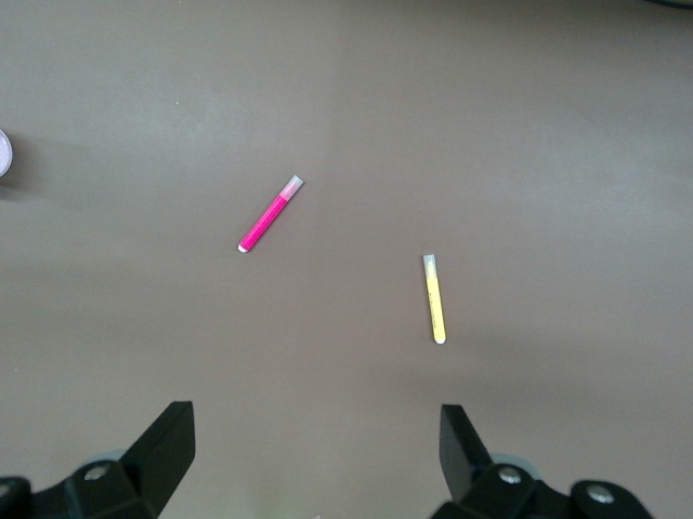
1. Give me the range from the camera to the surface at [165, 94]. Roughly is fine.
I'd say 58 cm.
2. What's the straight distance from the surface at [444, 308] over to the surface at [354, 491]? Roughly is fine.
I get 33 cm.
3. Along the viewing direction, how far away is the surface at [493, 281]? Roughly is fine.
It's 61 cm away.
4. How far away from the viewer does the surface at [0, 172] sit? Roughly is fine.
56 cm or so.
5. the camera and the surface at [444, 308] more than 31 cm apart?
yes
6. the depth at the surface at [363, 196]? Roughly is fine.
It's roughly 60 cm from the lens.
